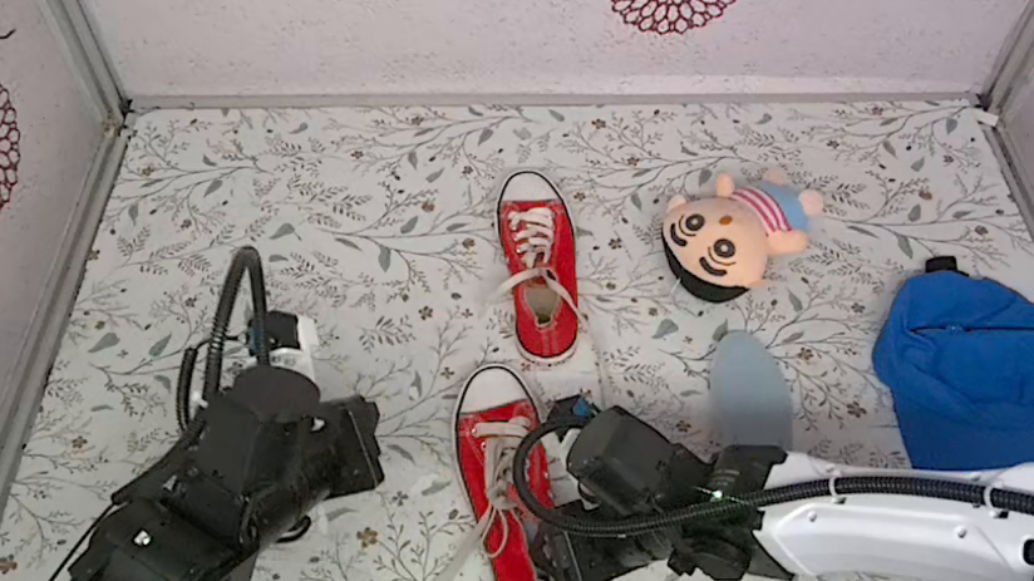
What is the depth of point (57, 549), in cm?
86.8
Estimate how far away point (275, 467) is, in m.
0.590
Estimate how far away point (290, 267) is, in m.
1.068
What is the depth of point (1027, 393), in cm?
94.0
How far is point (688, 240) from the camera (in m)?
1.002
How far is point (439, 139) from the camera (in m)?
1.203
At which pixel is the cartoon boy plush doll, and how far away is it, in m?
(719, 242), 0.987 m
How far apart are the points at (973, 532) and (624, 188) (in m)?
0.693
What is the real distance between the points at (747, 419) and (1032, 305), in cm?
36.0
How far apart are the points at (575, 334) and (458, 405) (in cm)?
14.9
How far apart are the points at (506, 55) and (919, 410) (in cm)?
65.1
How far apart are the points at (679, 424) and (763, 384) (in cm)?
10.5
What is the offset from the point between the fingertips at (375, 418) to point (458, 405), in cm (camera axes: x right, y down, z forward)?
6.3, 1.9, 12.9
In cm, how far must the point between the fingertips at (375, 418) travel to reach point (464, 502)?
14.9
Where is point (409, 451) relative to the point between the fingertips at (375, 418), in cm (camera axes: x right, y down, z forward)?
1.3, 6.6, 13.7
